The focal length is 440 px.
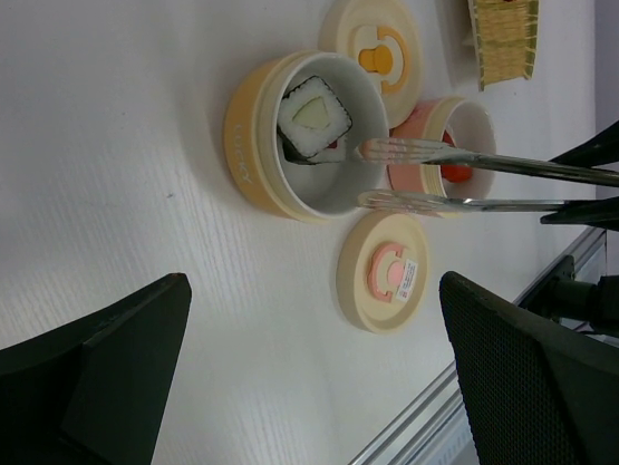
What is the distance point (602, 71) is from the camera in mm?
796

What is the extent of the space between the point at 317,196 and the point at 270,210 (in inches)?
1.65

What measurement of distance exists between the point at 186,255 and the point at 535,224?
0.574 metres

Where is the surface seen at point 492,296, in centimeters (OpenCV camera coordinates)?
(4.9, 1.7, 11.7)

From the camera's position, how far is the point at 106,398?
93 millimetres

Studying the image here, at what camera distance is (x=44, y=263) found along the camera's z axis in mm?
229

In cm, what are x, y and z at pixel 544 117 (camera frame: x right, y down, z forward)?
(35.3, -17.2, 64.7)

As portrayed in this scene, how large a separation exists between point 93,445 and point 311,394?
307mm

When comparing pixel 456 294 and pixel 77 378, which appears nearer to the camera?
pixel 77 378

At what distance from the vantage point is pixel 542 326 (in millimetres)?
96

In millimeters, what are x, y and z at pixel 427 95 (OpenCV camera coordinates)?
(121, -141, 444)

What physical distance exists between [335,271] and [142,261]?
0.170 m

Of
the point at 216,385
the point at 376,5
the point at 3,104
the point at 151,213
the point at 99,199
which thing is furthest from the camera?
the point at 376,5

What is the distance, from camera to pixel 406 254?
419mm

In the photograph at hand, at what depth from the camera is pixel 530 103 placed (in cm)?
60.9

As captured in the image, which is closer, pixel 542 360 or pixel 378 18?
pixel 542 360

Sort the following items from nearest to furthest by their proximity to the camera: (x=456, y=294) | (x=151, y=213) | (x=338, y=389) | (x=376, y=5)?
(x=456, y=294)
(x=151, y=213)
(x=376, y=5)
(x=338, y=389)

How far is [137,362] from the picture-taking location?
0.109 metres

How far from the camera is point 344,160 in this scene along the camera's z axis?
338 mm

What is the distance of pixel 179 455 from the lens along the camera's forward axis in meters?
0.295

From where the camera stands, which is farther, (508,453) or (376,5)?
(376,5)

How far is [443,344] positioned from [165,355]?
0.448 m

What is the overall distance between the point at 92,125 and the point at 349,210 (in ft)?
0.559
